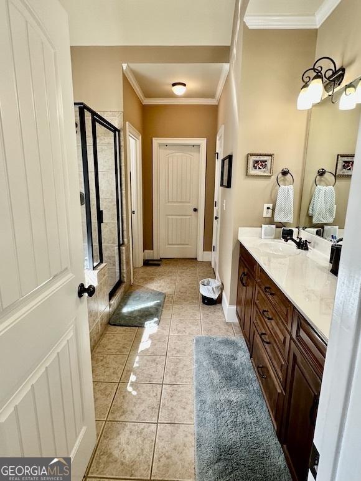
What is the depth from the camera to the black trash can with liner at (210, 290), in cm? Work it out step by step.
Opposite edges: (210, 278), (210, 305)
True span parallel to the image plane ≈ 32.0 cm
Span in the image = 305 − 278 = 27 px
Focal length ≈ 260 px
Depth = focal length × true span / span in the image = 260 × 32.0 / 27 = 308.1 cm
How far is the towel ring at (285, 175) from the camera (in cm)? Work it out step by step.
Opposite edges: (285, 167), (285, 185)
True span parallel to the image plane ≈ 15.9 cm
Span in the image = 185 − 167 = 18 px
Depth = focal length × true span / span in the image = 260 × 15.9 / 18 = 229.7 cm
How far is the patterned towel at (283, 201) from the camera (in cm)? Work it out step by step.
Opposite edges: (284, 185), (283, 223)
True span parallel to the image plane ≈ 34.0 cm
Span in the image = √((284 − 283)² + (223 − 185)²) = 38 px
Depth = focal length × true span / span in the image = 260 × 34.0 / 38 = 232.6 cm
